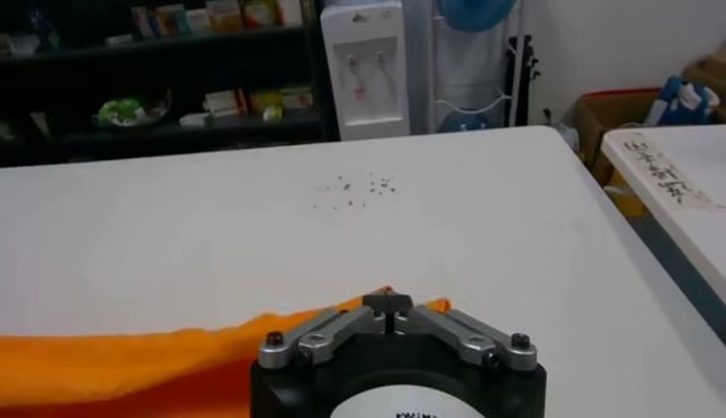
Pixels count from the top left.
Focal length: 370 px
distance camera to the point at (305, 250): 44.8 cm
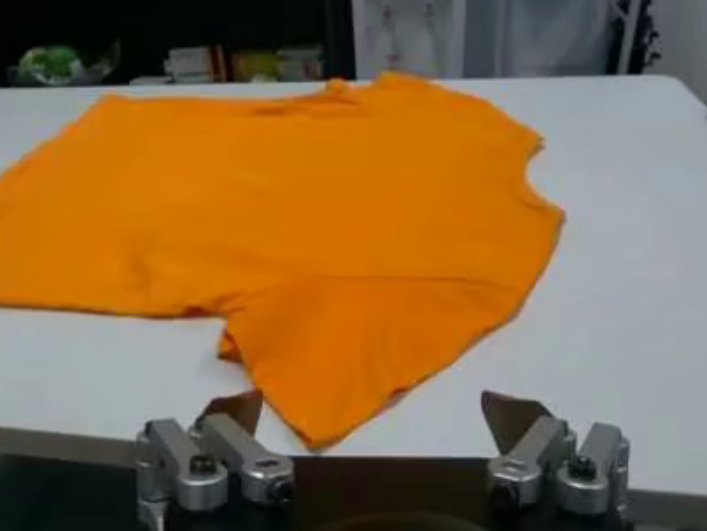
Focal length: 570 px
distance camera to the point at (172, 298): 39.3 cm
